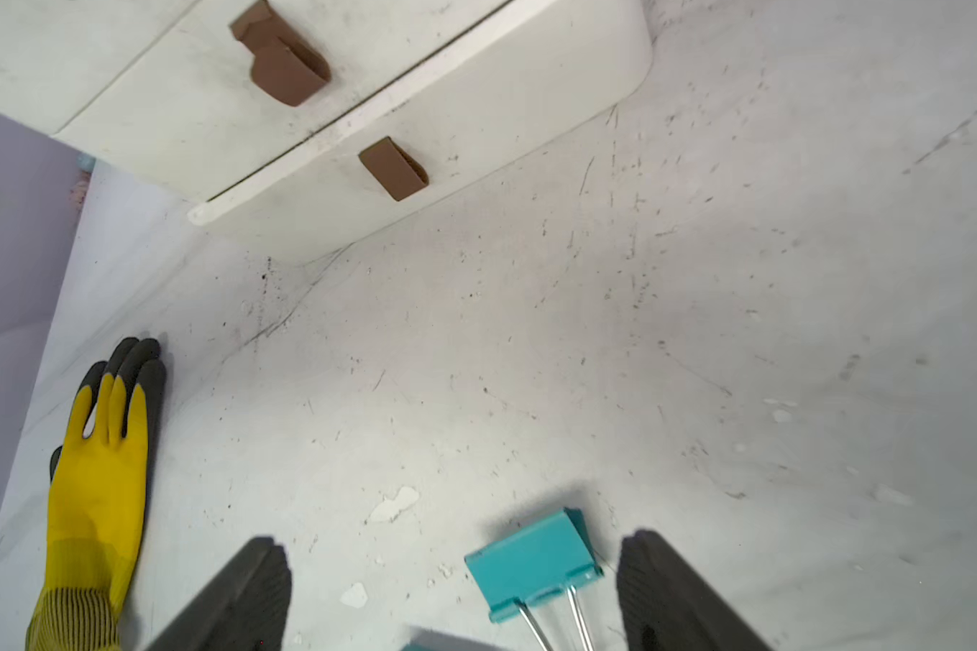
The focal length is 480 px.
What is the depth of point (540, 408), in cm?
22.9
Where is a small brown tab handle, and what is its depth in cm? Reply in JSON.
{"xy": [290, 70], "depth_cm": 20.8}
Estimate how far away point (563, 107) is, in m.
0.247
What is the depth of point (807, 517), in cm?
16.9
